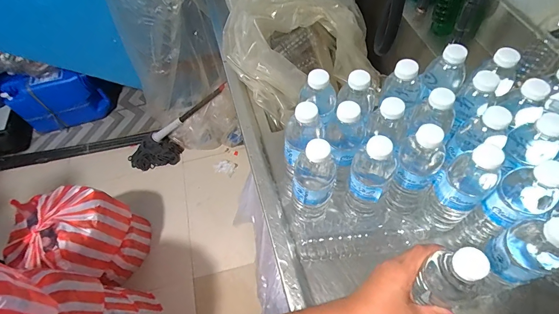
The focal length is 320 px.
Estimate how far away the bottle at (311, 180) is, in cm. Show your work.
Endpoints: (321, 139), (306, 222)
Physical size ≈ 12.8 cm
Size in the image = √((321 − 306)² + (222 − 139)²) = 84 px
Distance = focal length × physical size / size in the image = 320 × 12.8 / 84 = 48.8 cm
